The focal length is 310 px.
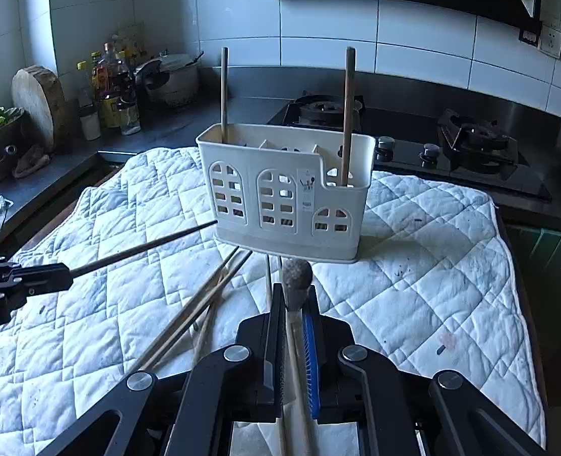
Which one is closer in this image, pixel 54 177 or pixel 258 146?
pixel 258 146

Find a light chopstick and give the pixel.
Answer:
(299, 357)

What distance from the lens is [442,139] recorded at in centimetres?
74.0

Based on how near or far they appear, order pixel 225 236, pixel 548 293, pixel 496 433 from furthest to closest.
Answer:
1. pixel 548 293
2. pixel 225 236
3. pixel 496 433

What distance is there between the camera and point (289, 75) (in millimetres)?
978

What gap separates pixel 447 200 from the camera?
0.469 m

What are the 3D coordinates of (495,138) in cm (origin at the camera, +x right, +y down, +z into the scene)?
(55.8, -22.7, 64.3)

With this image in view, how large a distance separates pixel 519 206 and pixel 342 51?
2.399 feet

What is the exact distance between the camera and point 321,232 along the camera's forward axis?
1.162 ft

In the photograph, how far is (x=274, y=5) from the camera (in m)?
0.855

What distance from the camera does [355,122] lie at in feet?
2.442

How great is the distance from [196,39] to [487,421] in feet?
4.184

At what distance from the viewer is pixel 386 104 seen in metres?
0.934

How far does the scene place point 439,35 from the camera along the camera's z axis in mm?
750

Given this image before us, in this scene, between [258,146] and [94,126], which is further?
[94,126]

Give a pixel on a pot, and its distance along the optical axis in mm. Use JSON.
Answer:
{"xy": [175, 80], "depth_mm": 922}

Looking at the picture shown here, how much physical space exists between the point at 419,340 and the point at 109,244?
0.424 meters

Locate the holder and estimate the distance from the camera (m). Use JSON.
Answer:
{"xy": [286, 196], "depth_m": 0.335}

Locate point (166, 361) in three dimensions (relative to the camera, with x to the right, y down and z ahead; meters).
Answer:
(-0.112, 0.131, 0.271)

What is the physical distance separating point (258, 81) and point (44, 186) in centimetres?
78.2

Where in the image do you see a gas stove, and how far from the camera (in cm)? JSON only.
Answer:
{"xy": [467, 146], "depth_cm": 66.4}
